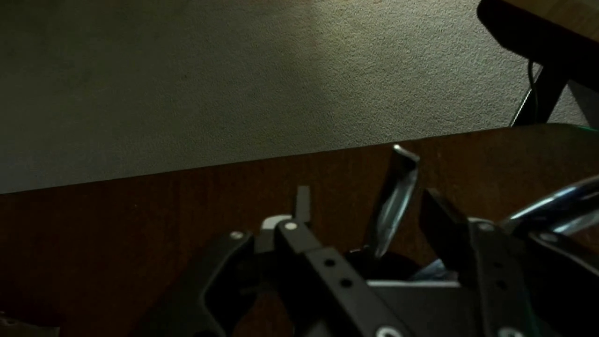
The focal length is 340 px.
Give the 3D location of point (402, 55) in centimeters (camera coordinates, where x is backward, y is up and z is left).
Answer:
(-121.6, 40.5, -35.5)

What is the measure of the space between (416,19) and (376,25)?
0.148m

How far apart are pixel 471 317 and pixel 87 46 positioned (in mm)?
1531

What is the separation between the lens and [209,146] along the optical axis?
3.775 ft

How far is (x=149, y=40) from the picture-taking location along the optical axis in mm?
1269

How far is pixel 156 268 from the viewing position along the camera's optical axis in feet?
0.913

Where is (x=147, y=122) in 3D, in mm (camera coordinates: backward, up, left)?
(-1179, 161, 531)

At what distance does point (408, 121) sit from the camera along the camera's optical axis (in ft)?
3.755

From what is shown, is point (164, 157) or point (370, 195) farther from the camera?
point (164, 157)

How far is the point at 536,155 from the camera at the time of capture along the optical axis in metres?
0.289

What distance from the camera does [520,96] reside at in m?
1.145

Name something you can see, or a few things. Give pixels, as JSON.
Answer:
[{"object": "silver fork", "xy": [393, 201]}]

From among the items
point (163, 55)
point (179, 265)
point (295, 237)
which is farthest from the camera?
point (163, 55)

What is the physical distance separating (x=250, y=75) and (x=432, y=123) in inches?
25.39

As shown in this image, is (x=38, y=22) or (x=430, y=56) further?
(x=38, y=22)

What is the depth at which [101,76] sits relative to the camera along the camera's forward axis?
4.040 ft

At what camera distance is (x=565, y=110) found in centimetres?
109.9

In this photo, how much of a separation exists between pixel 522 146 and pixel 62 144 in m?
1.328
